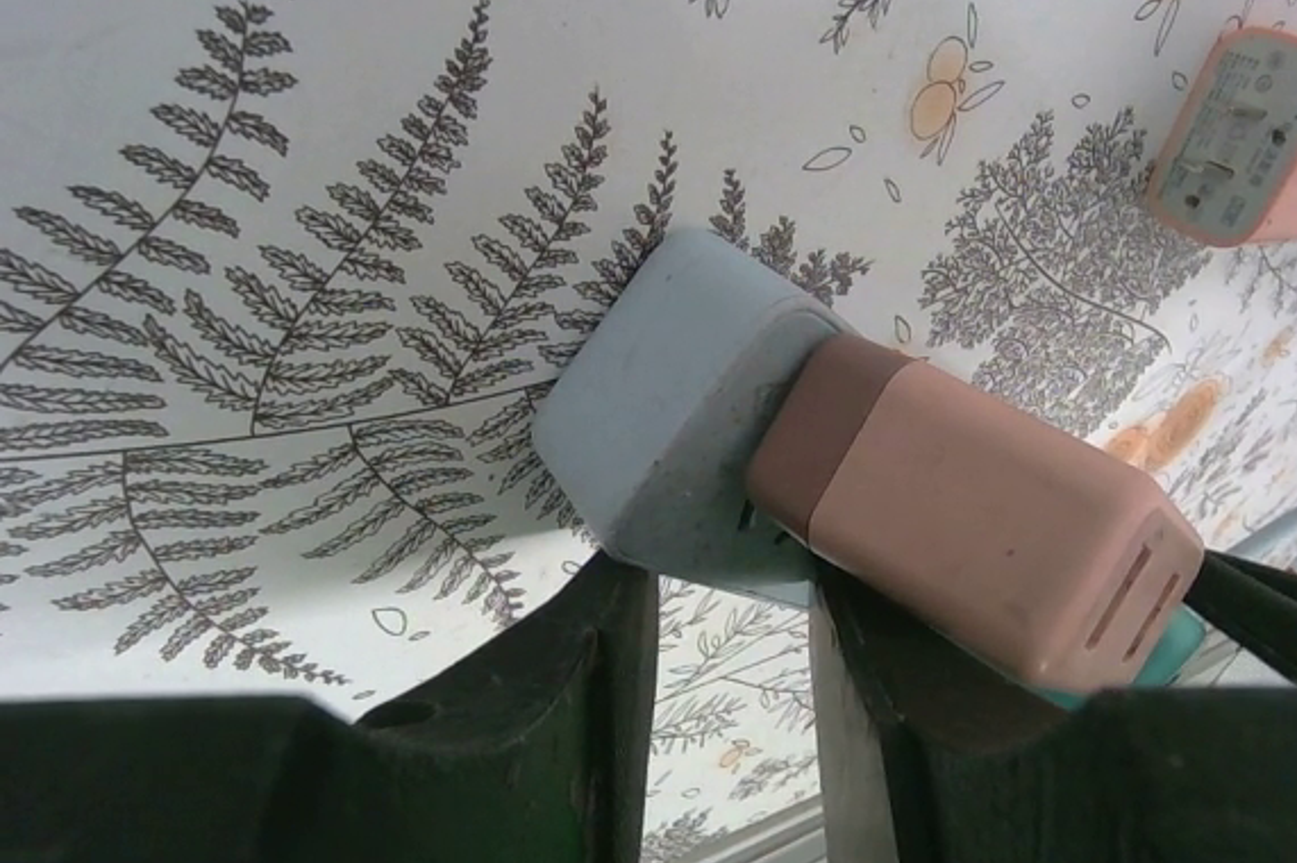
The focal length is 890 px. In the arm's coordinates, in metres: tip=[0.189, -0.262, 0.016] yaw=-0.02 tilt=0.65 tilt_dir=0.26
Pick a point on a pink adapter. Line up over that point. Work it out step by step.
Pink adapter: pixel (1284, 128)
Where the gripper would land: (725, 543)
Offset right in the image ≈ 0.132 m
Offset up in the image ≈ 0.042 m
Image right, in the arm's axes = (cos(yaw), sin(yaw)) = (cos(-0.02), sin(-0.02)) = (1.000, -0.020)
Image up, in the arm's axes = (-sin(yaw), cos(yaw)) = (0.020, 1.000)
Move = offset right × image right + offset up × image up = 0.132 × (1.000, -0.020) + 0.042 × (0.020, 1.000) = (0.133, 0.039) m
Target = tip + move = (0.189, -0.262) + (0.133, 0.039) = (0.322, -0.223) m
Length of the move = √(0.133² + 0.039²) = 0.139 m
Lined up before moving (within 0.02 m)? 0.139 ≥ 0.02, so no
